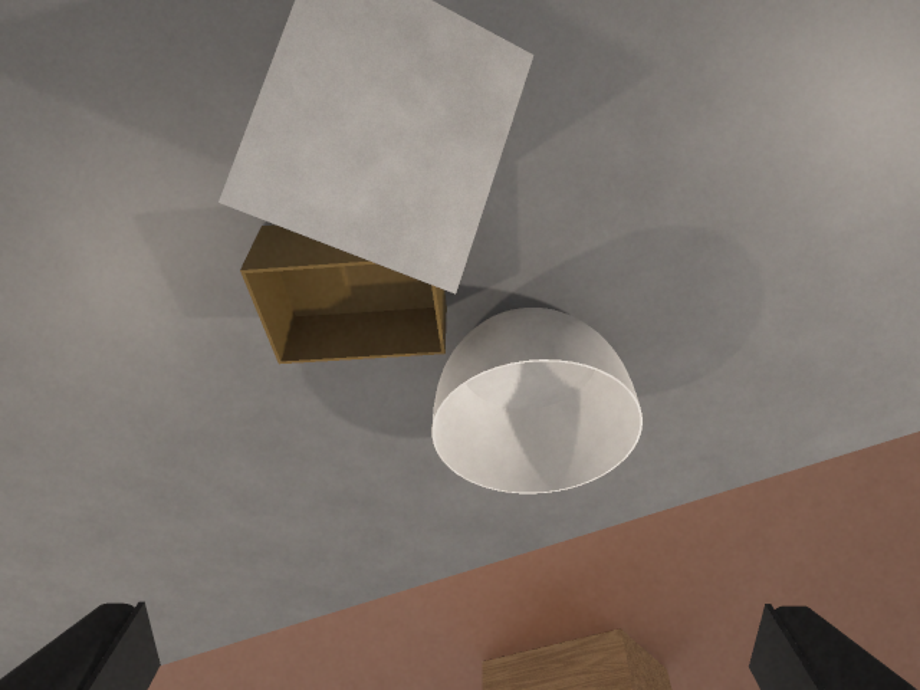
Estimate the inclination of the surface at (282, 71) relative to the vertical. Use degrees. Around 44 degrees.
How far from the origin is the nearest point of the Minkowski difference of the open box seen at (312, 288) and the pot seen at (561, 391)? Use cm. Around 1.0 centimetres.
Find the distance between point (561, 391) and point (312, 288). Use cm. Around 19.5 centimetres.
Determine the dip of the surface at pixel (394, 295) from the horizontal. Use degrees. Around 0 degrees.
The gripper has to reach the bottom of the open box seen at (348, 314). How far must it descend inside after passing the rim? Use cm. Around 4.3 centimetres.
